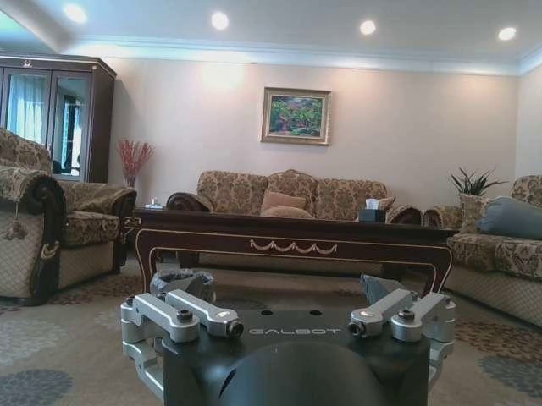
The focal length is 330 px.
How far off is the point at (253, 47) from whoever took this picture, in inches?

156.7 inches

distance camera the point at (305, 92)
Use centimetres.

394.2 centimetres

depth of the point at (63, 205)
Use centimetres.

174.5 centimetres

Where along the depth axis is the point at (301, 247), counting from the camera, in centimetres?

175.8 centimetres

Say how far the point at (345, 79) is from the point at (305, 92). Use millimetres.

505 millimetres

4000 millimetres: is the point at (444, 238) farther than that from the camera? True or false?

false

